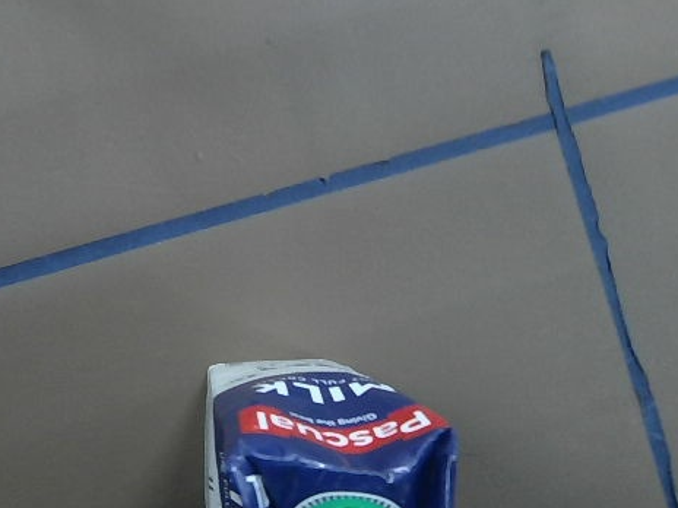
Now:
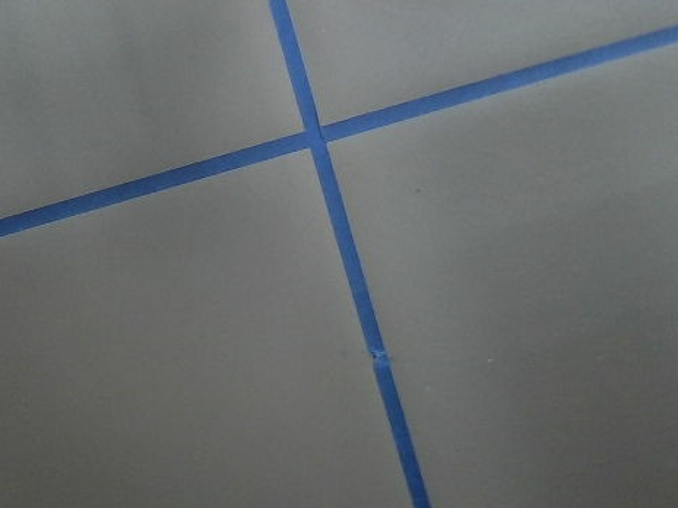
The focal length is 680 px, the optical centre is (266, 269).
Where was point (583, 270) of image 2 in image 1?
[134, 481]
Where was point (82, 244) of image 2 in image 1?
out of view
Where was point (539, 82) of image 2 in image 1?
[80, 266]
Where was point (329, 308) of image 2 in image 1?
out of view
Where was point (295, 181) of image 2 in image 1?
out of view
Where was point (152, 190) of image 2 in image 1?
out of view
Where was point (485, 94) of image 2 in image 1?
[17, 280]
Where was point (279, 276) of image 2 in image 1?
out of view
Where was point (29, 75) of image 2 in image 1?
out of view
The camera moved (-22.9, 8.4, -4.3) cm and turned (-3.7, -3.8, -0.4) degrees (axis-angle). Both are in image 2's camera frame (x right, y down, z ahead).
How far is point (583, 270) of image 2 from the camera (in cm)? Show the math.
Match in image 1: (134, 481)
Lens distortion: small
With the camera's turn undone = (134, 481) rotated by (3.7, 3.8, 0.4) degrees = (181, 431)
Shift in x = 181 − 583 = -402 px
Pixels from centre = 181 − 266 = -85 px
Depth = (focal length × move right − pixels from centre × move ahead) ÷ shift = (680 × (-22.9) − (-85) × (-4.3)) ÷ (-402) = (-15572 − 365.5) ÷ (-402) = -15937.5 ÷ (-402) = 39.6 cm
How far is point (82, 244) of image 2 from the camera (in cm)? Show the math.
Match in image 1: out of view, so can't triangulate
Estimated depth ≈ 39.4 cm
